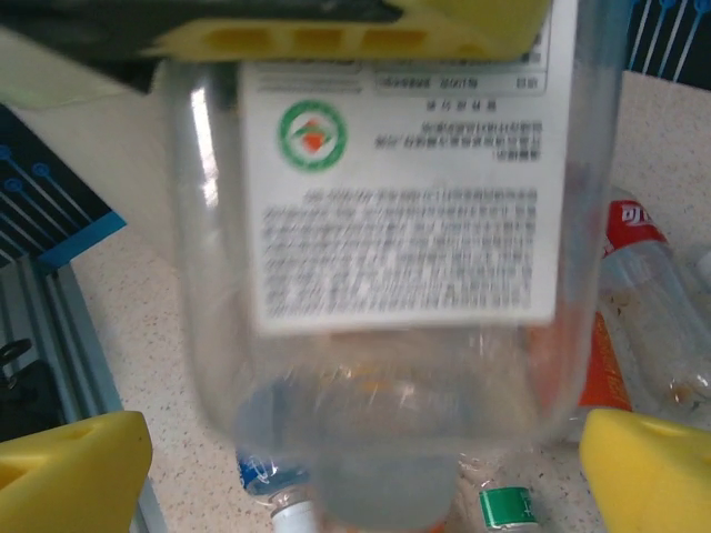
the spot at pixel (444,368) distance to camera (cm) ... 9.2
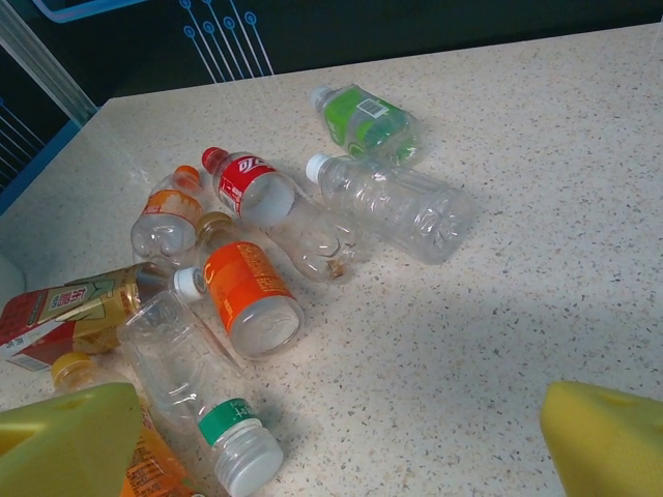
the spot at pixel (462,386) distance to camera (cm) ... 27.3
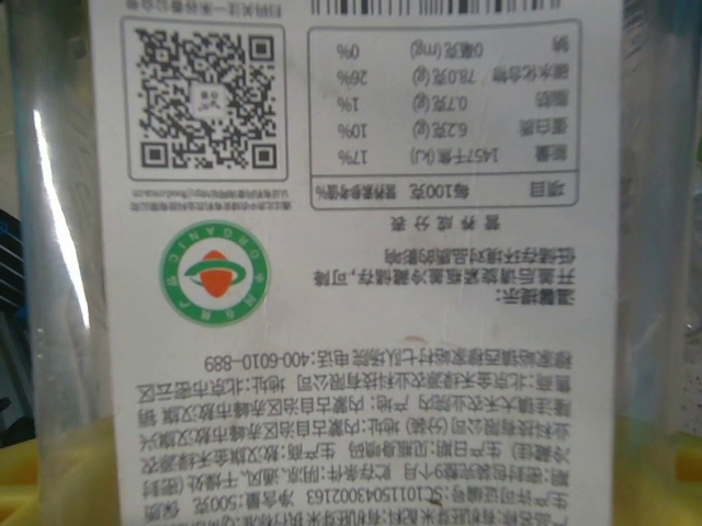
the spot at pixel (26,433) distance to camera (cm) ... 43.6
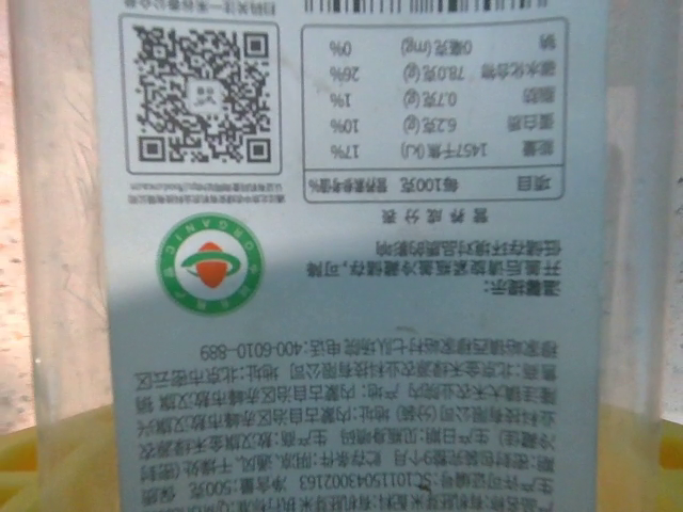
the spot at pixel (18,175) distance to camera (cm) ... 11.9
